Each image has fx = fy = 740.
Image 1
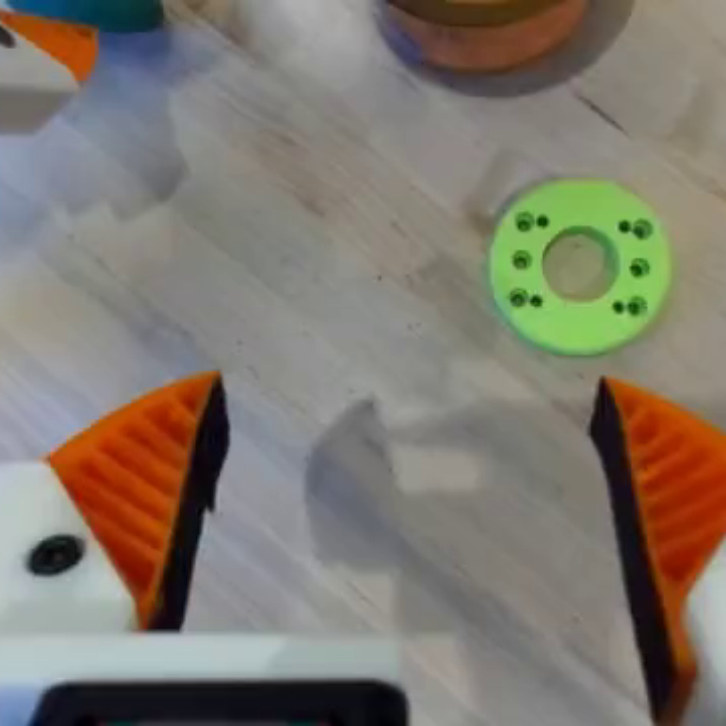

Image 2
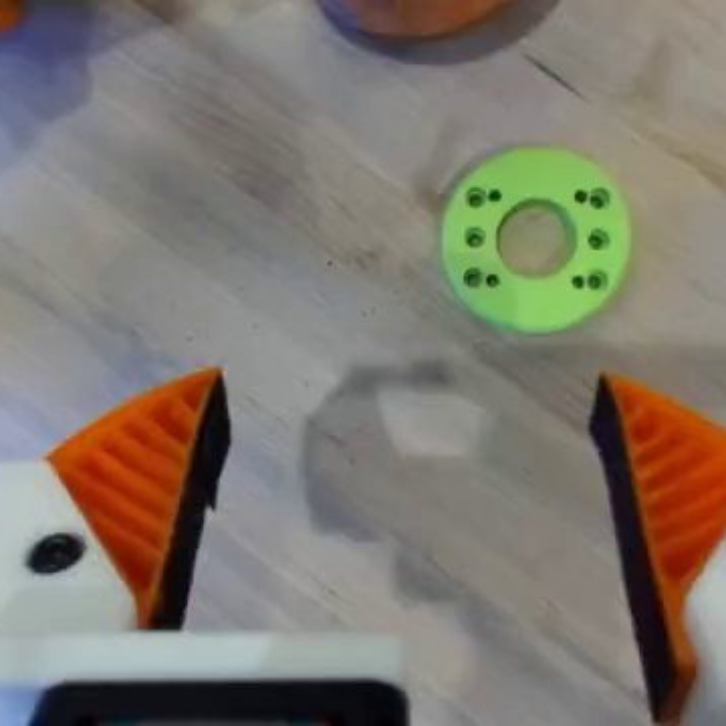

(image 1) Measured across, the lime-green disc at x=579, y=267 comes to 4 inches.
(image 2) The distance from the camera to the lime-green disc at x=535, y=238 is 14 inches.
